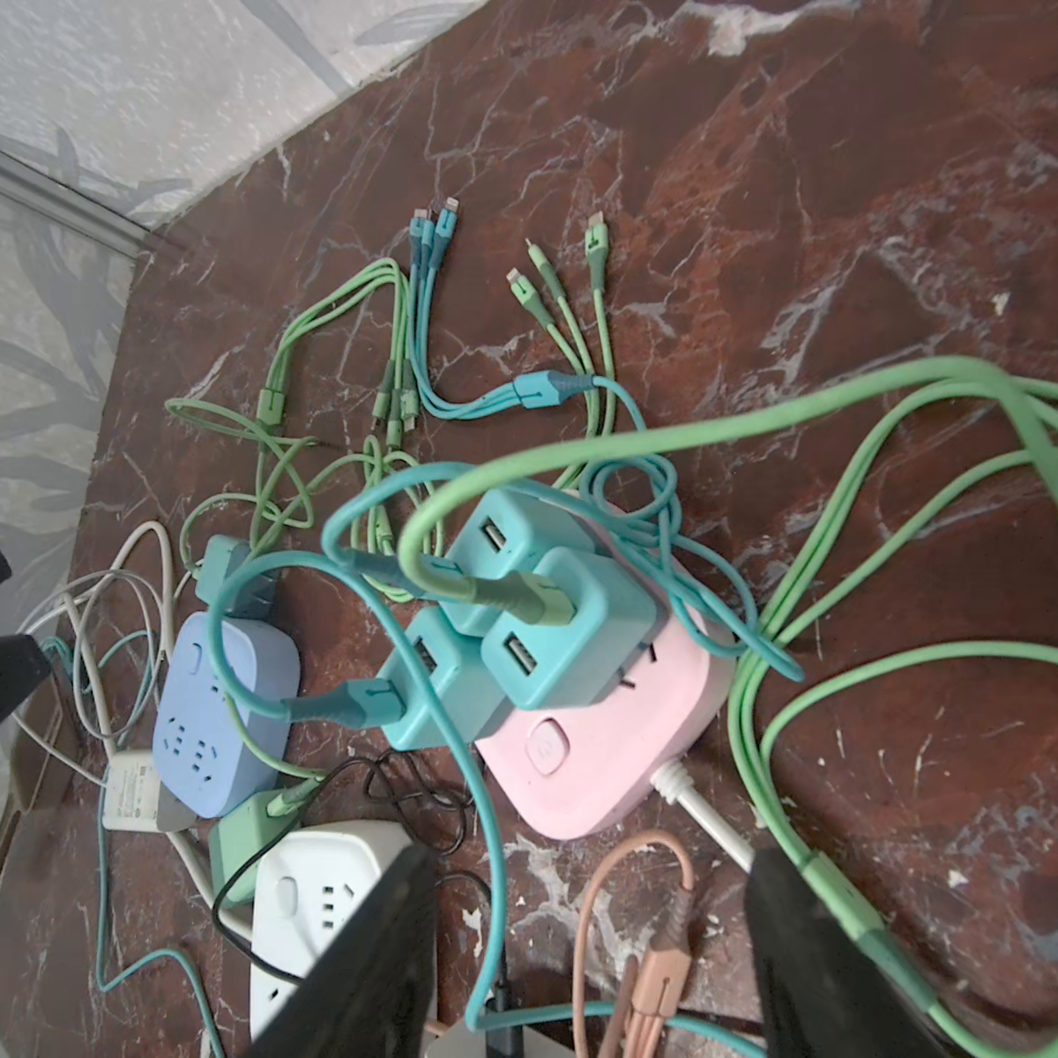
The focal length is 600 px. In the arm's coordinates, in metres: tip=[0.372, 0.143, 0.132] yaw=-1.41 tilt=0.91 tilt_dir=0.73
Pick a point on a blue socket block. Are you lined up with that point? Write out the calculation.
Blue socket block: at (554, 666)
Spot straight below the gripper: (792, 784)
Error right in the image: about -0.038 m
Error up in the image: about 0.033 m
Image right, in the arm's axes = (cos(yaw), sin(yaw)) = (cos(-1.41), sin(-1.41)) = (0.160, -0.987)
Image up, in the arm's axes = (-sin(yaw), cos(yaw)) = (0.987, 0.160)
Move = error right * image right + error up * image up = -0.038 * (0.160, -0.987) + 0.033 * (0.987, 0.160) = (0.026, 0.043) m
New position = tip + move = (0.372, 0.143) + (0.026, 0.043) = (0.398, 0.186) m
Distance to move = sqrt(0.026^2 + 0.043^2) = 0.050 m
Lined up (within 0.02 m)? 0.050 >= 0.02, so no
